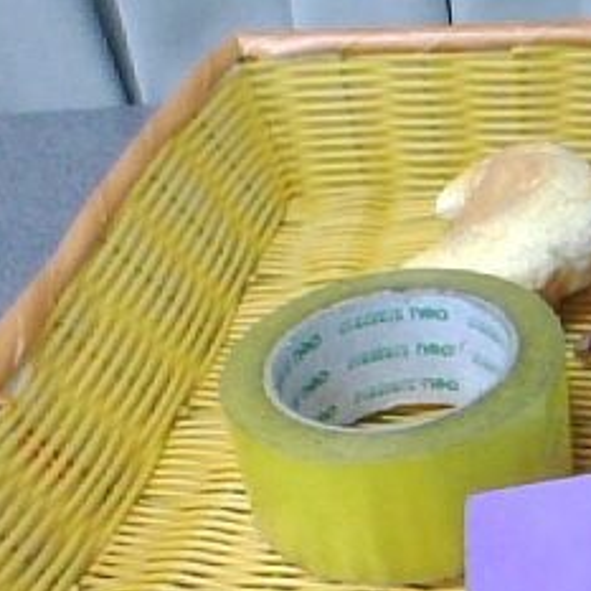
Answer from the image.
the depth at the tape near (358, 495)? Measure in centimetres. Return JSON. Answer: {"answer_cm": 36.2}
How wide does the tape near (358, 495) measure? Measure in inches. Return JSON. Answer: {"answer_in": 4.0}
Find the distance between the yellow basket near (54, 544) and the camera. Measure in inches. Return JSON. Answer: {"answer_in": 15.9}
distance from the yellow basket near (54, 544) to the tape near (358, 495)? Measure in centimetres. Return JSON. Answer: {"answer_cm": 10.8}
